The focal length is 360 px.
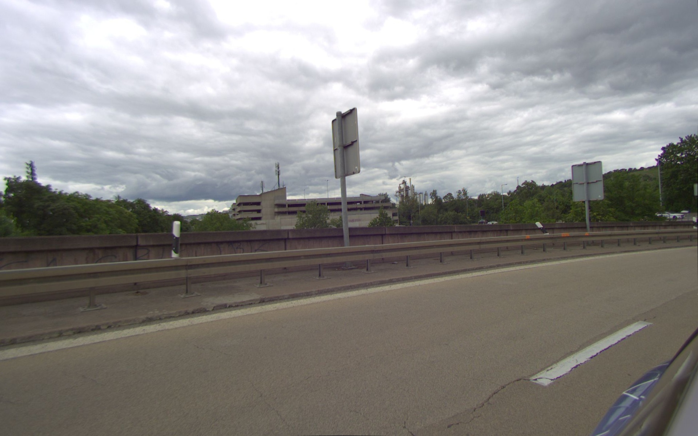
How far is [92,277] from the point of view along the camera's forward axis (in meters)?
4.93

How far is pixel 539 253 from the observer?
39.4 ft

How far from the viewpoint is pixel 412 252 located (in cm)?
880

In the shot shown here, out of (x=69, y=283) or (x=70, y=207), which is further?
(x=70, y=207)

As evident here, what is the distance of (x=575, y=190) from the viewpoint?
1628 centimetres

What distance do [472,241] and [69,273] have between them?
9124 mm

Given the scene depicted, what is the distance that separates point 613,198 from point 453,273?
57.8m

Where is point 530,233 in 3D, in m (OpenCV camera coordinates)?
(6.10, 0.62, 11.79)

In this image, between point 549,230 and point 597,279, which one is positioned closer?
point 597,279

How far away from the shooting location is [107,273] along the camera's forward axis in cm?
508

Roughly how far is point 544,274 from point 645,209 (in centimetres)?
5499

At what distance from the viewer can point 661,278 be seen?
26.1ft

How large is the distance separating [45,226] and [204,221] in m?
19.5

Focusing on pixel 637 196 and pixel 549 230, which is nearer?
pixel 549 230

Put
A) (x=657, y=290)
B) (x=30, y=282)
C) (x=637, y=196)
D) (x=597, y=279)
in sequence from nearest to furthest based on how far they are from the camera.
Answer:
(x=30, y=282), (x=657, y=290), (x=597, y=279), (x=637, y=196)

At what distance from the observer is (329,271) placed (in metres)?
8.32

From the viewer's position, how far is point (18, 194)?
42.4 m

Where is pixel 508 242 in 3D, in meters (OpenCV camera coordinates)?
(5.03, 0.83, 11.07)

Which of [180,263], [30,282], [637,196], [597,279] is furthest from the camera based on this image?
[637,196]

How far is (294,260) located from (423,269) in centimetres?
337

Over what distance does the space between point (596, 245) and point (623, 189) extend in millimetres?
48653

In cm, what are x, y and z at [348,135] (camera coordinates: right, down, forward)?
(9, -187, 896)

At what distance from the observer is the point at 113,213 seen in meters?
65.4
